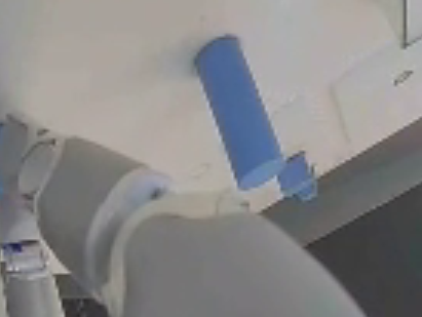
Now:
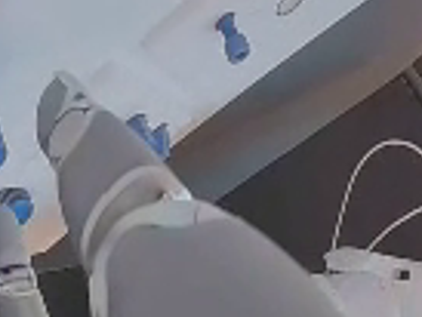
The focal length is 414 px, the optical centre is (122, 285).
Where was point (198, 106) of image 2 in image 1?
[343, 149]
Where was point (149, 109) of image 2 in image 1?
[309, 146]
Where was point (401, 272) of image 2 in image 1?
out of view
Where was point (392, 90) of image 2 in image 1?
out of view
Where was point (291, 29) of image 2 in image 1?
out of view
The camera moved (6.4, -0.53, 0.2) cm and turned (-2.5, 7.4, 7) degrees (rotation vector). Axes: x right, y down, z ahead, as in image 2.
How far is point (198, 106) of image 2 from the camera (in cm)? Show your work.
In image 1: (343, 149)
Lens distortion: too large to triangulate
Depth by eye ≈ 30.2 cm
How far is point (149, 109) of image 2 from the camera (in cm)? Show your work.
In image 1: (309, 146)
Lens distortion: too large to triangulate
Depth by eye ≈ 26.0 cm
